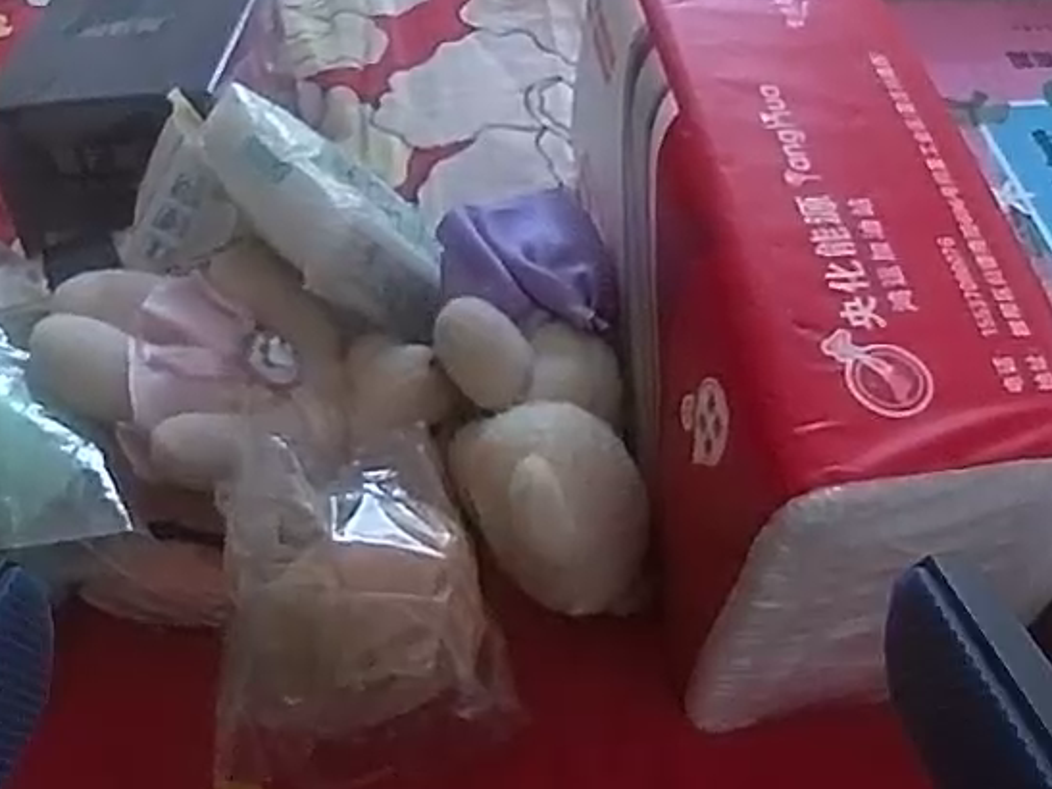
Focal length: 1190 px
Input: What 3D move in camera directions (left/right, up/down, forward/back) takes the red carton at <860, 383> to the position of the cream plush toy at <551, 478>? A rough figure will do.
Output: left by 5 cm, then down by 2 cm, then forward by 3 cm
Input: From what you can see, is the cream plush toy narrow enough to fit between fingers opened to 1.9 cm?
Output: no
